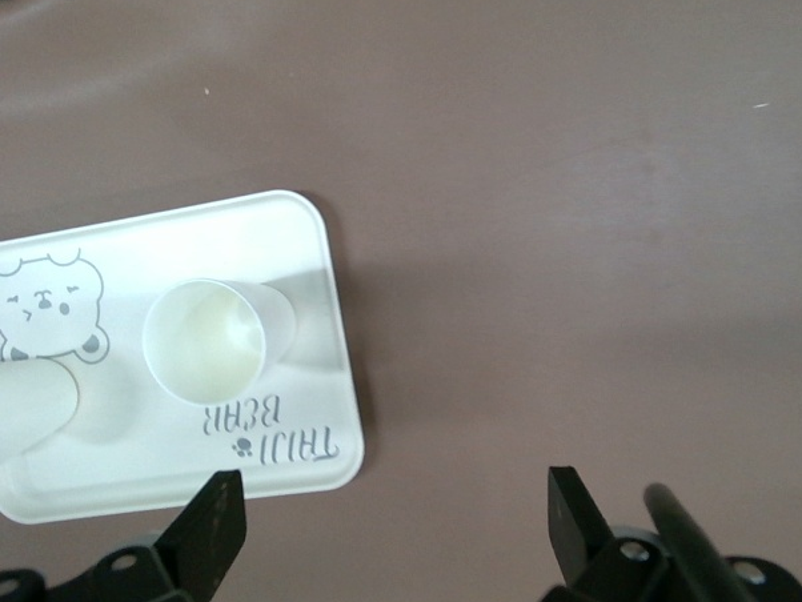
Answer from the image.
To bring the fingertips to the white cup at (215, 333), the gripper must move 0.148 m to the left, 0.000 m up and 0.225 m forward.
